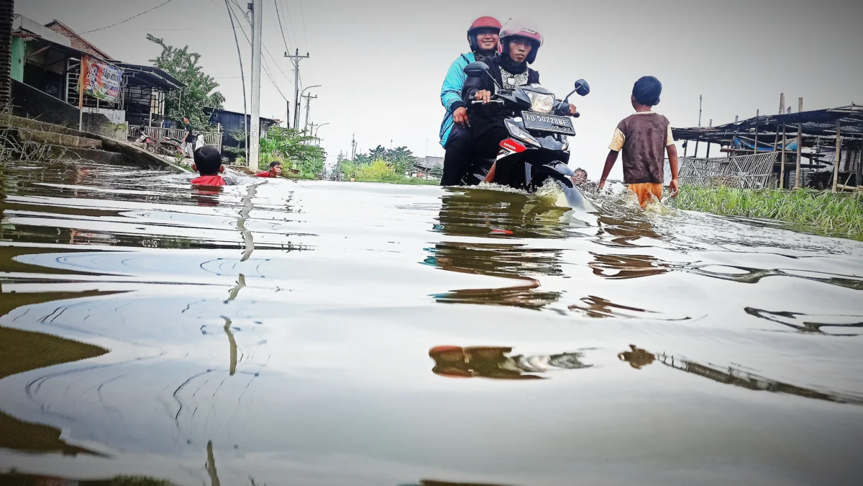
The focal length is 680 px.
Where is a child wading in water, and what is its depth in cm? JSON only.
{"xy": [644, 145], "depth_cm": 359.1}
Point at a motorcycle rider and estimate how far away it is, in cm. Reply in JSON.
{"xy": [456, 104], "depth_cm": 382.8}
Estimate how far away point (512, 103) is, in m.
3.324
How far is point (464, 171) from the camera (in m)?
3.906
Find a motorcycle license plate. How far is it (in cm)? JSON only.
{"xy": [548, 123], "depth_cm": 324.8}
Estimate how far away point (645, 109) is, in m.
3.634
